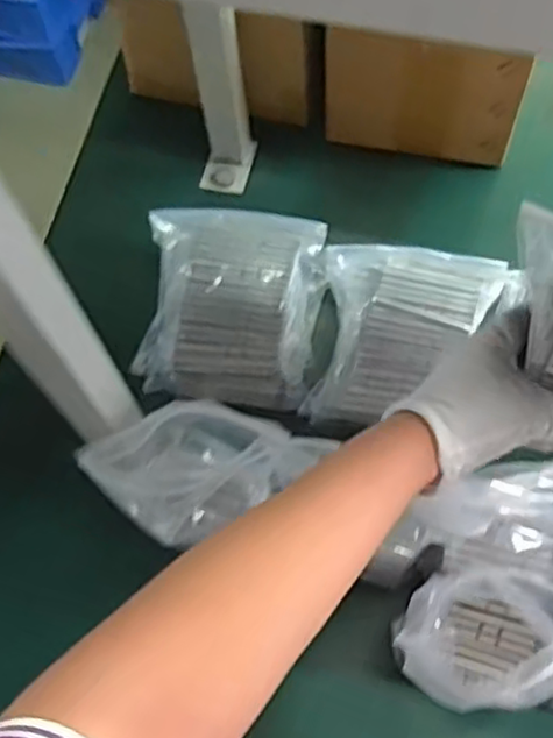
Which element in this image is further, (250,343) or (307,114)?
(307,114)

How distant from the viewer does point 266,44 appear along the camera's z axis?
67.2cm

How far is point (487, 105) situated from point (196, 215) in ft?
0.85

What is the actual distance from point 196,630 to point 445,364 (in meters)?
0.21

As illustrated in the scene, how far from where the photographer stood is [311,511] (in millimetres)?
356

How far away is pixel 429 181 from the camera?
760 millimetres

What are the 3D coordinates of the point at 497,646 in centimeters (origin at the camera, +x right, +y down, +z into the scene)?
(14.7, 18.4, 50.2)

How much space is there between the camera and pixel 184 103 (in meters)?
0.82

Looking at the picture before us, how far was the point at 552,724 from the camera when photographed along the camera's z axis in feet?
1.78

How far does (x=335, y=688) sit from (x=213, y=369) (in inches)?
10.06

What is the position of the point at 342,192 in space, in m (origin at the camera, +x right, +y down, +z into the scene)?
(0.064, -0.164, 0.760)

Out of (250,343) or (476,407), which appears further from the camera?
(250,343)

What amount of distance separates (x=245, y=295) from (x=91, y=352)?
0.19 metres

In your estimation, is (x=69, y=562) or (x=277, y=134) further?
(x=277, y=134)

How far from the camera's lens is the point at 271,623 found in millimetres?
330

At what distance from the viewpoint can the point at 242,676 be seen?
0.32 metres

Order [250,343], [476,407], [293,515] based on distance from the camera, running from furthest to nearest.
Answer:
1. [250,343]
2. [476,407]
3. [293,515]

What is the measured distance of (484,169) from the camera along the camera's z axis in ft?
2.44

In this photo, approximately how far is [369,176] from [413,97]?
105mm

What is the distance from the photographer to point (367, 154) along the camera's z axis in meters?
0.77

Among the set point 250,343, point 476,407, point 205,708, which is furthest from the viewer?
point 250,343

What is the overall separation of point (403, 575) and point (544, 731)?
158 mm

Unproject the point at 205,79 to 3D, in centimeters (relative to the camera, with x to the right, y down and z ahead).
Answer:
(-5.5, -22.9, 66.3)
